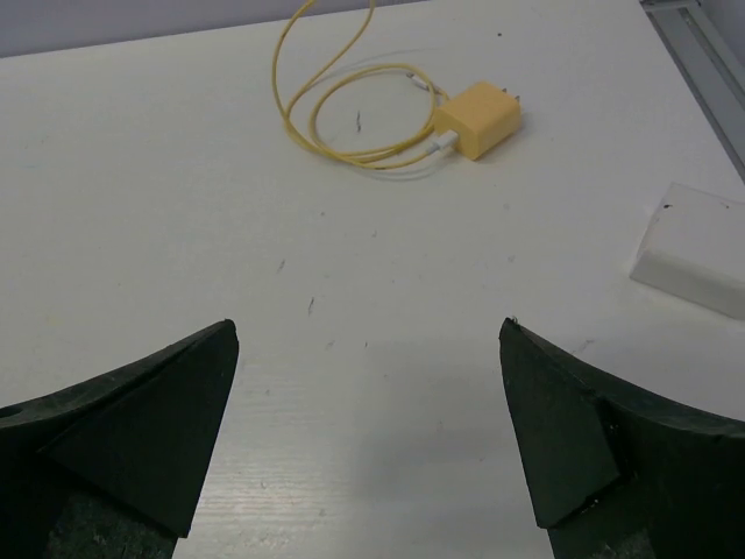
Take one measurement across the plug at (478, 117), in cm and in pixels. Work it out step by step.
Actual span ≈ 4.2 cm
Edge pixels: (462, 93), (497, 144)
Span in the image = √((497 - 462)² + (144 - 93)²) = 62 px
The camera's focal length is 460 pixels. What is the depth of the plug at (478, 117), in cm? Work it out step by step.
Distance = focal length · actual span / span in the image = 460 · 4.2 / 62 = 31.2 cm
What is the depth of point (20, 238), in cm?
33.4
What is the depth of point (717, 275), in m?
0.222
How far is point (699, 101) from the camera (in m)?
0.331
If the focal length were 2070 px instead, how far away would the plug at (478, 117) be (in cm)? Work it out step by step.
Distance = focal length · actual span / span in the image = 2070 · 4.2 / 62 = 140.2 cm
